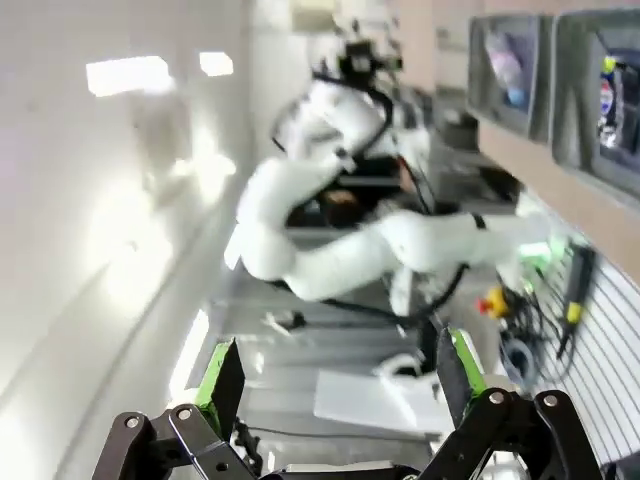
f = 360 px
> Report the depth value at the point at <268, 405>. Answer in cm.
335.6 centimeters from the camera.
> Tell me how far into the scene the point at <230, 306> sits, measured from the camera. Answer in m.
I'd estimate 4.282 meters.
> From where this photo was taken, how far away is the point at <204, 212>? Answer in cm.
About 347.5 centimeters.
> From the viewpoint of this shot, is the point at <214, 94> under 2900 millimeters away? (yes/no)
no
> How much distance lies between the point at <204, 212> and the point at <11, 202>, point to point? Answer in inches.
Somewhere around 88.0 inches.
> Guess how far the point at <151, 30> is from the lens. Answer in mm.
The point at <151, 30> sits about 2313 millimeters away.
